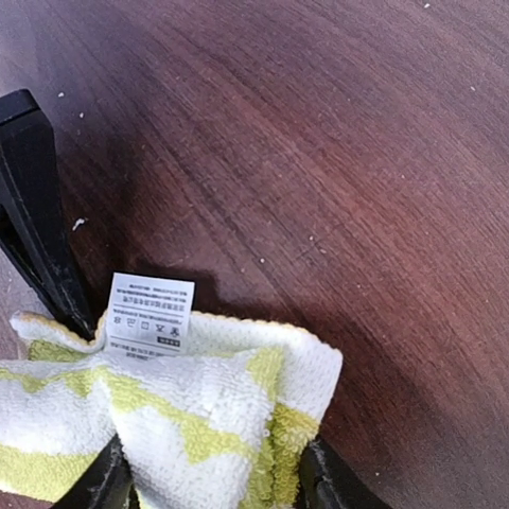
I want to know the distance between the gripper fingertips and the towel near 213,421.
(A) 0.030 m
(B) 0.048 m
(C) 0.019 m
A
